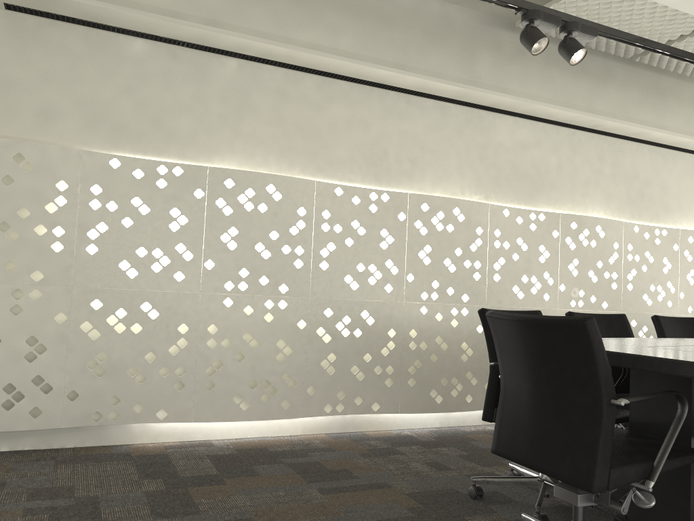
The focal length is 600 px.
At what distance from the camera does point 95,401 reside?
285 cm

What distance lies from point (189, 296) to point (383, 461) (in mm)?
1251

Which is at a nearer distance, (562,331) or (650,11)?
(562,331)

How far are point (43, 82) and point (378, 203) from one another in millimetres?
1831

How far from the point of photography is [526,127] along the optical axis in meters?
4.06

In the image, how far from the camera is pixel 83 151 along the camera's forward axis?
2.85 m

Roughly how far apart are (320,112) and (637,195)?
8.40 ft

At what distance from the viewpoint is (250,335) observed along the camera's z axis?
3221 mm

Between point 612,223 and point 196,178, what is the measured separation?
115 inches

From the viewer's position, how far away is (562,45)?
2.73 metres

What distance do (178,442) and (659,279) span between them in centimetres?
355

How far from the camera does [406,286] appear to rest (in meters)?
3.56

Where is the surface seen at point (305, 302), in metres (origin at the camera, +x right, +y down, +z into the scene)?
(-0.22, 0.23, 3.30)

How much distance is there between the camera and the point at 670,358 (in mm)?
1564

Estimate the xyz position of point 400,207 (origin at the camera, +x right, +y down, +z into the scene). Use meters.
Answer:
(0.32, -0.32, 3.57)

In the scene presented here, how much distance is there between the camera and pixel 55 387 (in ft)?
9.09

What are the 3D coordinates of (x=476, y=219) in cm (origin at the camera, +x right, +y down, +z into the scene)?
(81, -26, 378)

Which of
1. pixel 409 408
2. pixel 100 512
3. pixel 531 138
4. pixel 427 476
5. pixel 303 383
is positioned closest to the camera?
pixel 100 512

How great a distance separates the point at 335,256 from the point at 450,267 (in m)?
0.82

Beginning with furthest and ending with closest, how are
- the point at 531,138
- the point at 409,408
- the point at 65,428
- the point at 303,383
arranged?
the point at 531,138
the point at 409,408
the point at 303,383
the point at 65,428

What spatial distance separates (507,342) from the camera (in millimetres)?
1810

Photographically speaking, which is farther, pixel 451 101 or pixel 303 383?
pixel 451 101

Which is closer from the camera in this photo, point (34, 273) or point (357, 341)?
point (34, 273)
